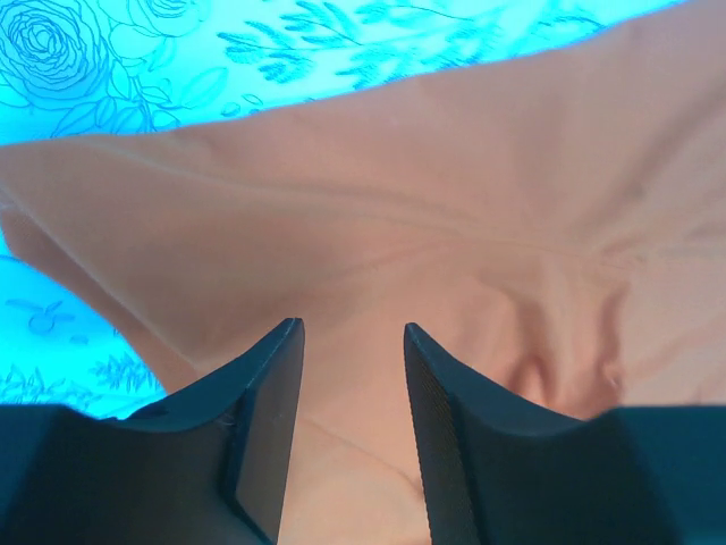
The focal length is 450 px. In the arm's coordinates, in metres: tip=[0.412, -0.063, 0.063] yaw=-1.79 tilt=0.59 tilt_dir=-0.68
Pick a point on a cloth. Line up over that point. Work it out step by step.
Cloth: at (525, 207)
Where the gripper would land: (318, 278)
Gap right in the image: about 0.100 m
Gap up in the image: about 0.027 m
Image right, in the arm's axes = (cos(yaw), sin(yaw)) = (cos(-1.79), sin(-1.79)) = (-0.217, -0.976)
Image up, in the arm's axes = (-sin(yaw), cos(yaw)) = (0.976, -0.217)
Move = gap right * image right + gap up * image up = 0.100 * (-0.217, -0.976) + 0.027 * (0.976, -0.217) = (0.005, -0.103) m
New position = tip + move = (0.412, -0.063) + (0.005, -0.103) = (0.417, -0.166) m
Length of the move = sqrt(0.005^2 + (-0.103)^2) = 0.103 m
Lined up before moving (within 0.02 m)? 0.103 >= 0.02, so no
